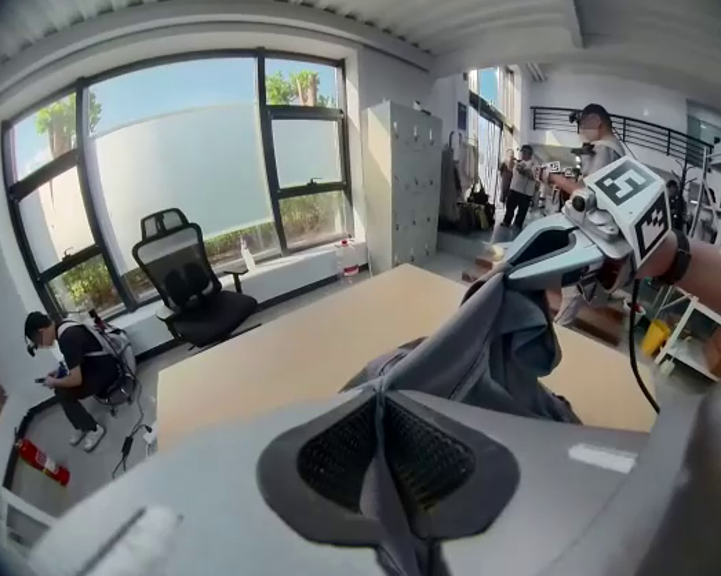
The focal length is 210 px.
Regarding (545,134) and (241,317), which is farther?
(545,134)

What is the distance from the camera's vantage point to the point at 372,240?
2.353 metres

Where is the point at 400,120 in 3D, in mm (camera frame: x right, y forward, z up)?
(347, 1612, 1568)

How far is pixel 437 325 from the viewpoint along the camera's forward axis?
561 millimetres

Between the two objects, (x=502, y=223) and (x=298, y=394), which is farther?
(x=502, y=223)

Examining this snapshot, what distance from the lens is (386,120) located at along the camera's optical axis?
158.8cm

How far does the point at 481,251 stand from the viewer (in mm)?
2502

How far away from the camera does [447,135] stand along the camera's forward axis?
8.299 feet

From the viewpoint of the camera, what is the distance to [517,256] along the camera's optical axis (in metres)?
0.195

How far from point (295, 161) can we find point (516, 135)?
669.4 centimetres

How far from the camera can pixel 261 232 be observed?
80.59 inches

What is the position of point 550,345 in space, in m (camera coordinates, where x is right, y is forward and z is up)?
(0.201, 0.167, -0.061)

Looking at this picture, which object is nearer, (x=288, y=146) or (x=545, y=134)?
(x=288, y=146)

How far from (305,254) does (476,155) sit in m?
2.831

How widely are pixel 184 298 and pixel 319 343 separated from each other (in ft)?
4.478

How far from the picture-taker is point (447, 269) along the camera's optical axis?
8.011 ft

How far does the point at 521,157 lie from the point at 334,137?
320.0cm

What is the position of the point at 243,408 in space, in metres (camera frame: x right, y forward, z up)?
(-0.248, 0.372, -0.250)

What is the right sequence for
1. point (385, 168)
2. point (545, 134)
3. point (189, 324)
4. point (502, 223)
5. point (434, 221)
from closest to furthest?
point (189, 324) → point (385, 168) → point (434, 221) → point (502, 223) → point (545, 134)

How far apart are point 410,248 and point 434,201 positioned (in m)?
0.675

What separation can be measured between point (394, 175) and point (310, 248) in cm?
121.3

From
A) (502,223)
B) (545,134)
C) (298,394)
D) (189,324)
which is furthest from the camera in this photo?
(545,134)

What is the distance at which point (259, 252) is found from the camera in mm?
2123
